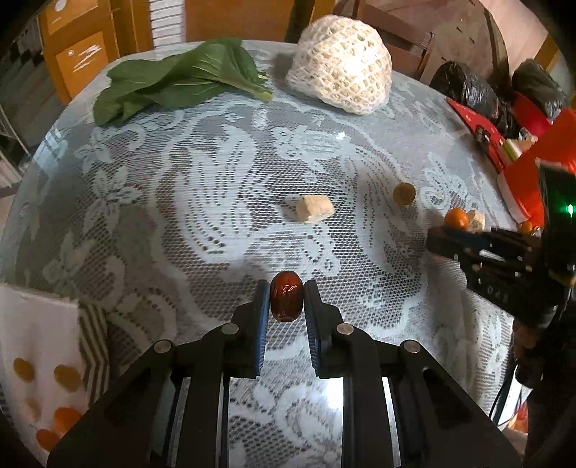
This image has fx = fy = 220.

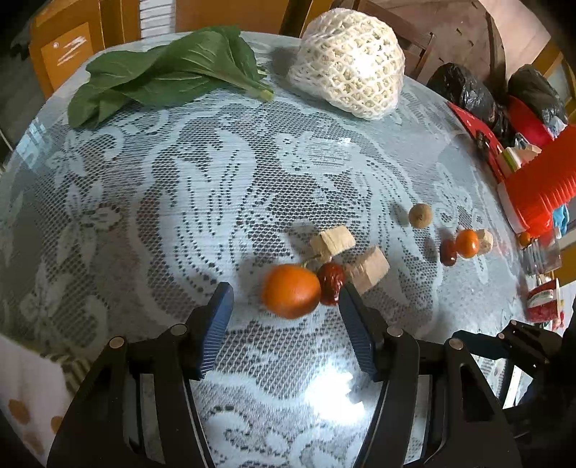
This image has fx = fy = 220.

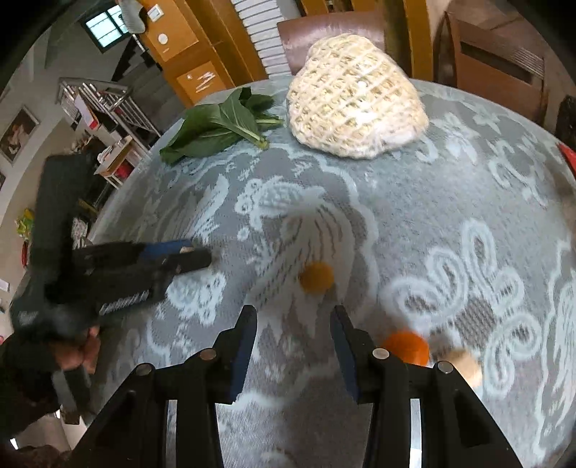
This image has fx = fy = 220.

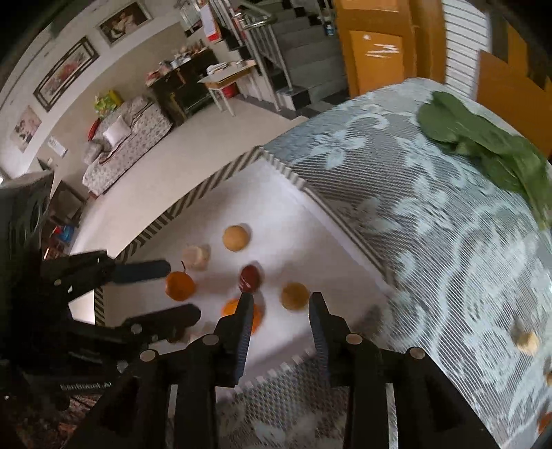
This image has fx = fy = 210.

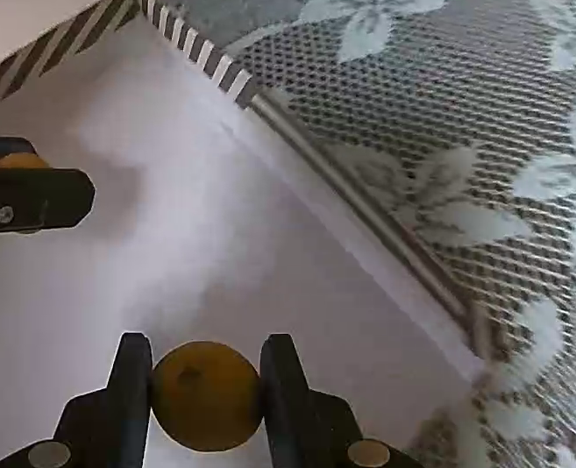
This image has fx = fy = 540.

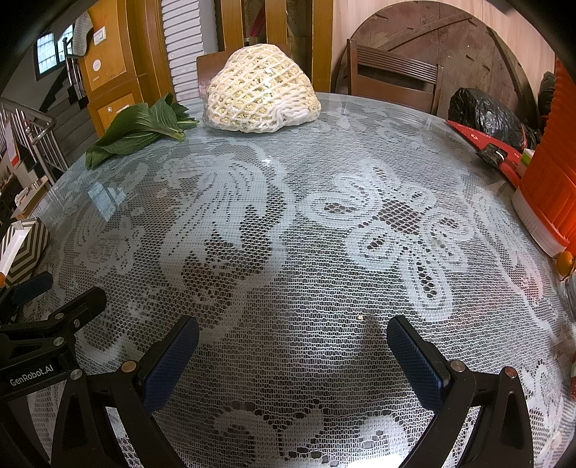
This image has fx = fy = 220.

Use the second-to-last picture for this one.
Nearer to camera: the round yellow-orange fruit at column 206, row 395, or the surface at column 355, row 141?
The round yellow-orange fruit at column 206, row 395.
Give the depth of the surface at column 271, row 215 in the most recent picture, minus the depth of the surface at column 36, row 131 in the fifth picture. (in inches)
-2.1in.
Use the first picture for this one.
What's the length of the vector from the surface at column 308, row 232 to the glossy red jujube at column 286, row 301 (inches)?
3.4in.
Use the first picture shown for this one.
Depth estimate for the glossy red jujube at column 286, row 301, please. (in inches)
4.4in.
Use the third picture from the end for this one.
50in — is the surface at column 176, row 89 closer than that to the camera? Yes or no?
No.
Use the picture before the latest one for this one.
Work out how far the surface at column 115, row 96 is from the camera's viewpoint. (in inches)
9.1in.
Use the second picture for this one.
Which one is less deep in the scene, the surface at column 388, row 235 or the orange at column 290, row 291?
The orange at column 290, row 291.
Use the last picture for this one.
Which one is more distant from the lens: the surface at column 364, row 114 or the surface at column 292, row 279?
The surface at column 364, row 114.
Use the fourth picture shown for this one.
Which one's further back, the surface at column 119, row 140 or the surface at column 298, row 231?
The surface at column 119, row 140.
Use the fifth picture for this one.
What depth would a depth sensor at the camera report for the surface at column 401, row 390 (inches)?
6.6in.
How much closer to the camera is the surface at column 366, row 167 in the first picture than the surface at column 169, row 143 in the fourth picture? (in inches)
74.0in.
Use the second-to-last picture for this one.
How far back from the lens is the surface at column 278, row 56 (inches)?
9.8in.
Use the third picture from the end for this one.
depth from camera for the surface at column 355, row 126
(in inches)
10.9in.
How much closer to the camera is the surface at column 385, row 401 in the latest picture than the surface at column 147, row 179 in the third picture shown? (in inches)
10.8in.
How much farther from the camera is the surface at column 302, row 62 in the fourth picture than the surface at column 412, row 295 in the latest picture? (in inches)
54.5in.
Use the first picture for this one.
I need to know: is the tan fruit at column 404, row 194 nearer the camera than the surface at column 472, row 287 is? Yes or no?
No.
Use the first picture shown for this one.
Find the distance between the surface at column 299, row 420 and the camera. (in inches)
5.0in.
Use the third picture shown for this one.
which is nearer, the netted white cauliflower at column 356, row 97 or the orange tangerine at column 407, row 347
The orange tangerine.
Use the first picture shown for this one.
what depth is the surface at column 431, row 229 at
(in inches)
7.4in.
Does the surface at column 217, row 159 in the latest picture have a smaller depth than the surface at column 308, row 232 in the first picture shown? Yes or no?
No.
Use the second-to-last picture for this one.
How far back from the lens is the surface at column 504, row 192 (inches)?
7.8in.
